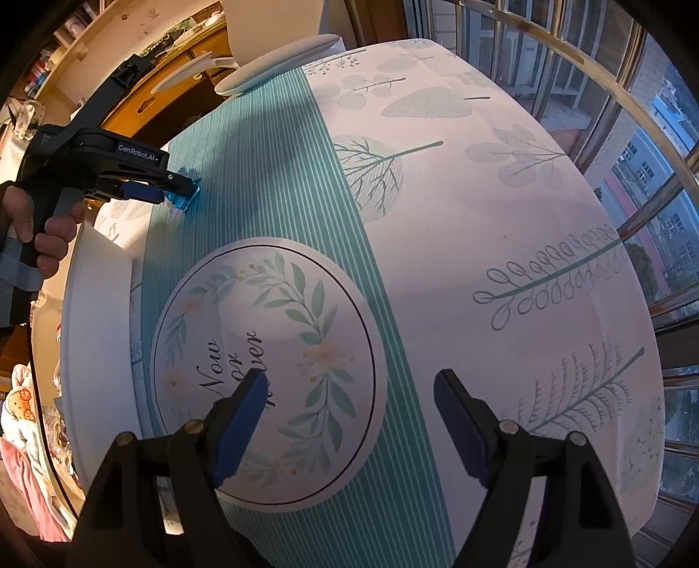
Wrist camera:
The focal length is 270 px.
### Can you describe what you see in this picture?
A hand-held gripper grasps a small shiny blue object over a table covered with a leaf-patterned cloth, with a round placemat on it and windows to the right.

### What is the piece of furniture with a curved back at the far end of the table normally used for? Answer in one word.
Sitting

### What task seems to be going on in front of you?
Moving a small item with grippers

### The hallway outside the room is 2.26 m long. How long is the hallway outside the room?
The hallway is 2.26 m long.

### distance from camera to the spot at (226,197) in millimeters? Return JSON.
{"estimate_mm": 215}

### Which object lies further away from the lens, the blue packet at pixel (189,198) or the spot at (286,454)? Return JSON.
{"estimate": "blue packet at pixel (189,198)"}

